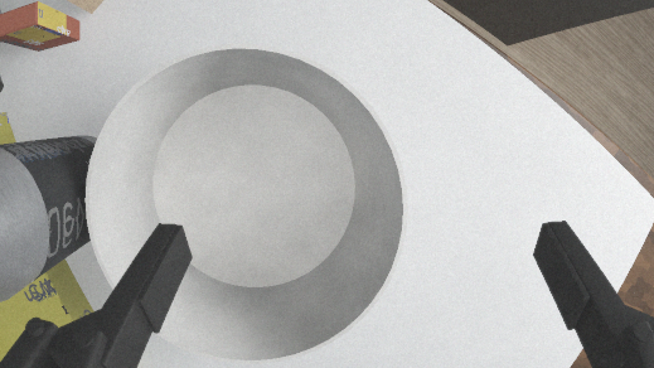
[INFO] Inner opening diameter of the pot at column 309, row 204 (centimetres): 13.7cm
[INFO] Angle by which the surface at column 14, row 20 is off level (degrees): 0°
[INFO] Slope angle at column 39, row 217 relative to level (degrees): 90°
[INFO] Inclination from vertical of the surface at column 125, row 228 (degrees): 8°
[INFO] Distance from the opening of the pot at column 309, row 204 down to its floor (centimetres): 6.5cm
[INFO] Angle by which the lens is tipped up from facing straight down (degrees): 11°
